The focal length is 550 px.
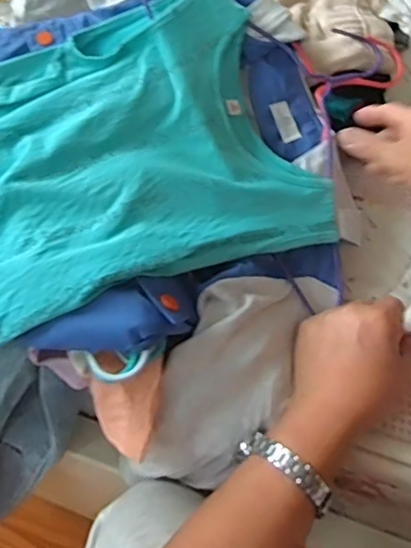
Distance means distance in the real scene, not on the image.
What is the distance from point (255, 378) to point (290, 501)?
0.089 m

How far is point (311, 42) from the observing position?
54.6cm

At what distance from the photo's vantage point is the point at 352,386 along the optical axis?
0.446 meters

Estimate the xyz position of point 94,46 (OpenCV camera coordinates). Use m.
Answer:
(-0.104, -0.214, 0.474)

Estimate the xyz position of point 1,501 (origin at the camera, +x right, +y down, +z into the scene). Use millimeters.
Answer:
(-216, 226, 616)

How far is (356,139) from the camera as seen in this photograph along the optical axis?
18.79 inches

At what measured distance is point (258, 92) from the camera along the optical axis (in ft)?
1.739

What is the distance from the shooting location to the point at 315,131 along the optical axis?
550mm

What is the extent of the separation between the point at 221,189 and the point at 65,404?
222 millimetres

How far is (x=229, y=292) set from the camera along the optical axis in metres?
0.457

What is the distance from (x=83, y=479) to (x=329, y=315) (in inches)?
15.76

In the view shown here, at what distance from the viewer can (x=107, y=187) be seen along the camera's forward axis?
43.8 centimetres

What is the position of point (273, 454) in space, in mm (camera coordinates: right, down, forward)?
(43, 117, 426)

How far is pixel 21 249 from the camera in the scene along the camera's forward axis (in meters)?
0.413

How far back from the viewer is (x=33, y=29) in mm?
486

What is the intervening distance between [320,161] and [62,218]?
25.2 centimetres
